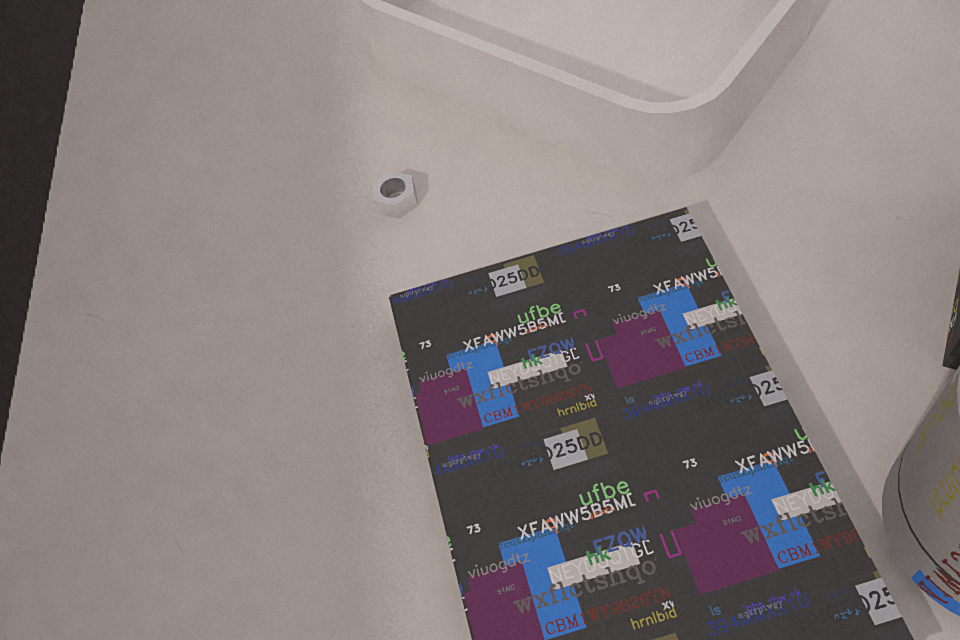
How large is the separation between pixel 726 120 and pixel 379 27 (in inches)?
7.12

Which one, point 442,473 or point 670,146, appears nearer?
point 442,473

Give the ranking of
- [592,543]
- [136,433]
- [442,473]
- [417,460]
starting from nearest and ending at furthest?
[592,543] → [442,473] → [417,460] → [136,433]

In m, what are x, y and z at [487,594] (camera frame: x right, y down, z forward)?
(0.003, 0.092, 0.287)

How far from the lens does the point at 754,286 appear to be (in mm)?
360

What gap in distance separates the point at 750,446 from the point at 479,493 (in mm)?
97

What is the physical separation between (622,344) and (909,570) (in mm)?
124

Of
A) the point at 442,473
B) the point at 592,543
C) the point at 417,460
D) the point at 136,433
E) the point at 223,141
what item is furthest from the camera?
the point at 223,141

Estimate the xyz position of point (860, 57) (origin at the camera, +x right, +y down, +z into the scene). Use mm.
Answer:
(188, -129, 421)

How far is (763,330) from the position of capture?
348mm

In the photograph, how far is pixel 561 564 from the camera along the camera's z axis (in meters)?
0.289

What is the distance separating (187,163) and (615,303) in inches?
9.70

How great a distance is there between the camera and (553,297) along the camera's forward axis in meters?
0.347

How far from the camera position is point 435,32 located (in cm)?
41.0

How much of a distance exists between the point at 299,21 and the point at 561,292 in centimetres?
26.3

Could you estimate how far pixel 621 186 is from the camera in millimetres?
399

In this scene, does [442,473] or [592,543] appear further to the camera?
[442,473]

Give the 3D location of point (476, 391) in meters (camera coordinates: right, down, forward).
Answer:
(-0.001, 0.028, 0.329)

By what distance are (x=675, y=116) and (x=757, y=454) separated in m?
0.148

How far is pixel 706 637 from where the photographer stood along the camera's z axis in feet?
0.886

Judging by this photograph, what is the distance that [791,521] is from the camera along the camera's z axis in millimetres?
286

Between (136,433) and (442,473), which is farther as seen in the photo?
(136,433)

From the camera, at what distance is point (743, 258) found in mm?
368
